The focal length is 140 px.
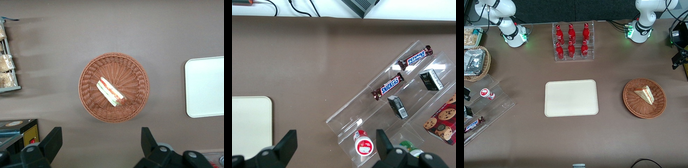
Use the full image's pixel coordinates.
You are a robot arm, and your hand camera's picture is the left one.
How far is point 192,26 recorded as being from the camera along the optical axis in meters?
0.587

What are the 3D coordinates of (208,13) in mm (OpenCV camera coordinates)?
(410, -309, 581)

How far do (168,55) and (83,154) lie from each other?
60.4cm

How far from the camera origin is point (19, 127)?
52.5 cm

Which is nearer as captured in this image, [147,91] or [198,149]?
[147,91]

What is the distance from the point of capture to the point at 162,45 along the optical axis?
0.596 meters

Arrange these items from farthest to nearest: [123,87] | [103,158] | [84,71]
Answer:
[103,158] → [123,87] → [84,71]

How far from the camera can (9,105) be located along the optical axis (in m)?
0.630

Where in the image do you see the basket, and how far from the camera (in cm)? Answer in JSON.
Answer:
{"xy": [91, 105], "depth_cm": 59.3}

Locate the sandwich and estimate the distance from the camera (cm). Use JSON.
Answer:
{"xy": [112, 91], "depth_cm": 52.1}

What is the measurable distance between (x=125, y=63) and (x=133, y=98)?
0.506 feet

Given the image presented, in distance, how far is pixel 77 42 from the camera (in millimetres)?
600

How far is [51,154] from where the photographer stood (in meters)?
0.124

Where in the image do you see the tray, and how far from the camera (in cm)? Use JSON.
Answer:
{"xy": [206, 85], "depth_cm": 60.7}

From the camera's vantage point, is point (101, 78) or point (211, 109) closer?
point (101, 78)

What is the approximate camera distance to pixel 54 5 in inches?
23.10

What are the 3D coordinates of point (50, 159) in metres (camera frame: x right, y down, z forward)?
(-0.056, 0.066, 0.121)

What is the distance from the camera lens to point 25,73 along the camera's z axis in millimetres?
615

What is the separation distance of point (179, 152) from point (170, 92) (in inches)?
11.62

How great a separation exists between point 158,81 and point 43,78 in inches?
20.46
